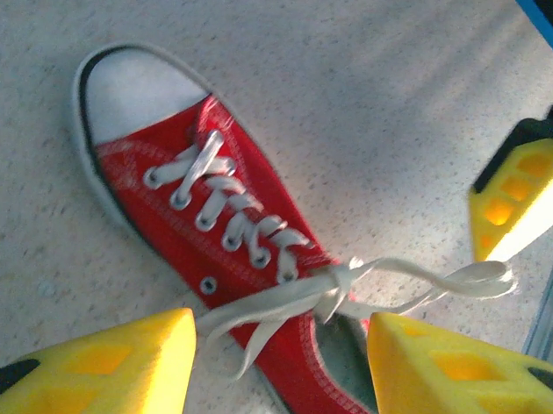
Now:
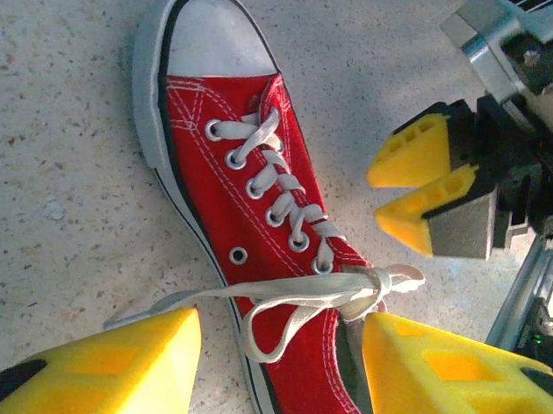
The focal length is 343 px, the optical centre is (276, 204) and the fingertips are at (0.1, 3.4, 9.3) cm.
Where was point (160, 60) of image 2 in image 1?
[85, 134]
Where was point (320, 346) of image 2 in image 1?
[302, 353]
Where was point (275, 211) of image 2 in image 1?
[230, 235]
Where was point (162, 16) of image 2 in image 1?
[73, 94]
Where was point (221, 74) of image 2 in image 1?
[146, 124]
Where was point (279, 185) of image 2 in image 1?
[229, 208]
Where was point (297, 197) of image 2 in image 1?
[251, 215]
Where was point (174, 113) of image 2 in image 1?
[112, 177]
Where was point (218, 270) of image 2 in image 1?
[200, 300]
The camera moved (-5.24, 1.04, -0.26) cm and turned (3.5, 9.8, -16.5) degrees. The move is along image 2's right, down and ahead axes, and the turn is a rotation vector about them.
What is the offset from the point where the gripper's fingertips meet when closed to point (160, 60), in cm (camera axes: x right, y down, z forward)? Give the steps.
Same point in image 1: (85, 134)
Lens distortion: small
With the camera's turn undone = (85, 134) rotated by (-3.5, -9.8, 16.5) degrees = (33, 84)
Shift in x = 33 − 160 = -127 px
Pixels from centre = 33 − 276 = -243 px
Depth = (focal length × move right − pixels from centre × move ahead) ÷ shift = (343 × (-5.24) − (-243) × (-0.26)) ÷ (-127) = (-1797.32 − 63.18) ÷ (-127) = -1860.5 ÷ (-127) = 14.6 cm
Right of the camera = (x − centre x) × depth ÷ focal length = (160 − 276) × 14.6 ÷ 343 = -4.9 cm
Down from the camera = (y − centre y) × depth ÷ focal length = (60 − 204) × 14.6 ÷ 343 = -6.1 cm
From the fingertips = (right, down, depth) − fingertips = (-4.9, -6.1, 14.6) − (0.1, 3.4, 9.3) = (-5.0, -9.5, 5.3) cm
Between the fingers? no
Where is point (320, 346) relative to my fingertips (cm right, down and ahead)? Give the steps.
Same point in image 1: (302, 353)
Lens distortion: small
With the camera's turn undone = (302, 353) rotated by (-3.5, -9.8, 16.5) degrees = (195, 373)
Shift in x = 195 − 320 = -125 px
Pixels from centre = 195 − 276 = -81 px
Depth = (focal length × move right − pixels from centre × move ahead) ÷ shift = (343 × (-5.24) − (-81) × (-0.26)) ÷ (-125) = (-1797.32 − 21.06) ÷ (-125) = -1818.38 ÷ (-125) = 14.5 cm
Right of the camera = (x − centre x) × depth ÷ focal length = (320 − 276) × 14.5 ÷ 343 = 1.9 cm
Down from the camera = (y − centre y) × depth ÷ focal length = (346 − 204) × 14.5 ÷ 343 = 6.0 cm
From the fingertips = (right, down, depth) − fingertips = (1.9, 6.0, 14.5) − (0.1, 3.4, 9.3) = (1.8, 2.6, 5.2) cm
Between the fingers? no
